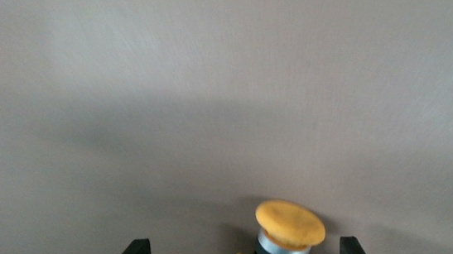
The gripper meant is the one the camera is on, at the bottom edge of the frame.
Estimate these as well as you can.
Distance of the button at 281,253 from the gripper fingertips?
0.020 m
